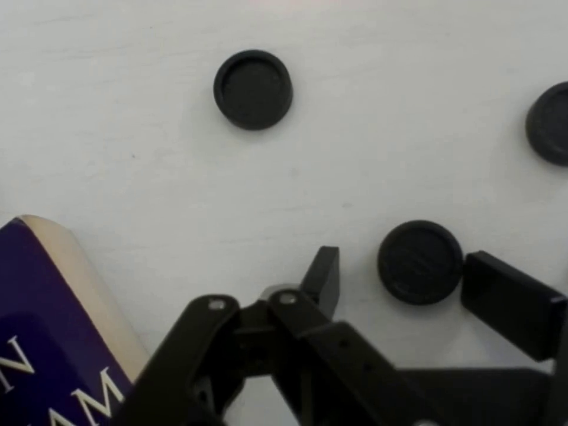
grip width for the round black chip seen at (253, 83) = 3.2 cm
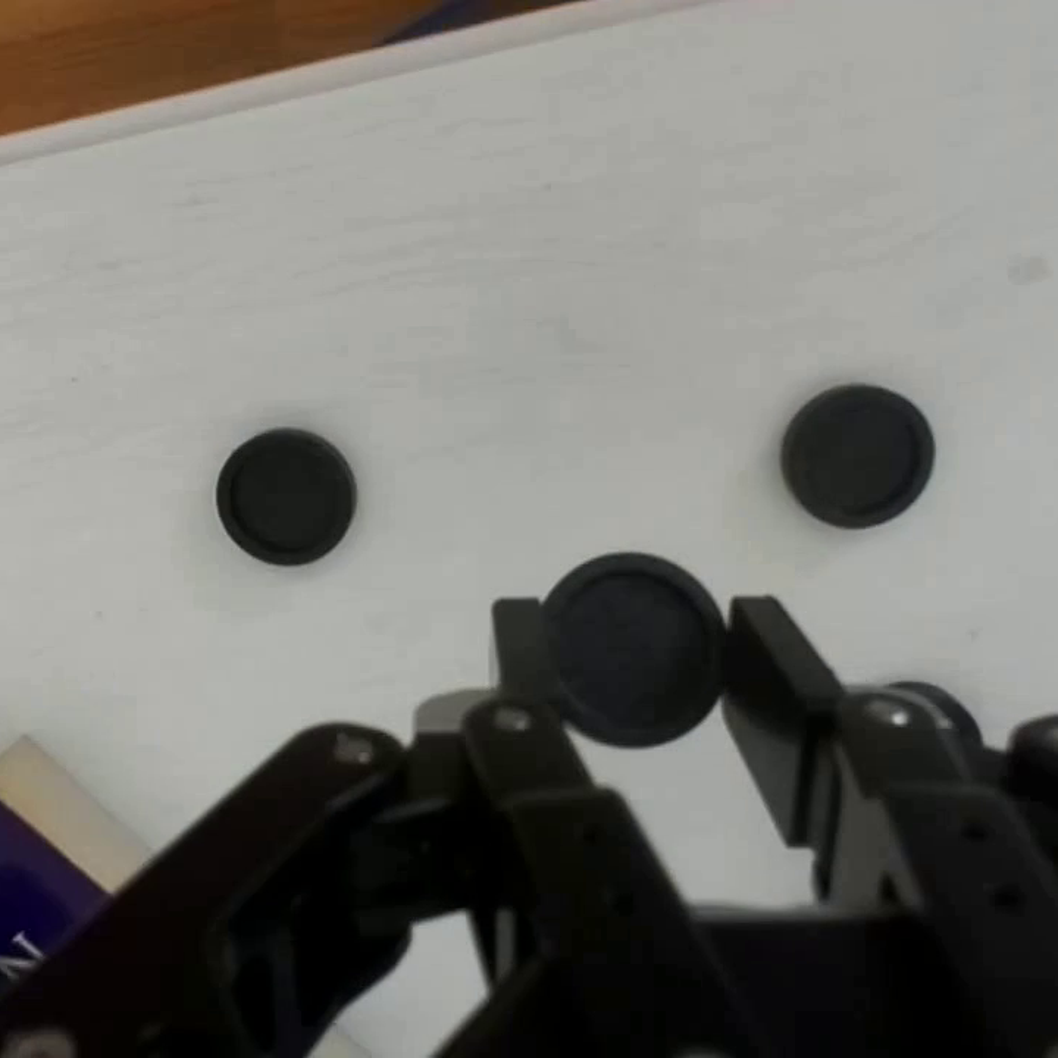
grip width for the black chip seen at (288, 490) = 3.1 cm
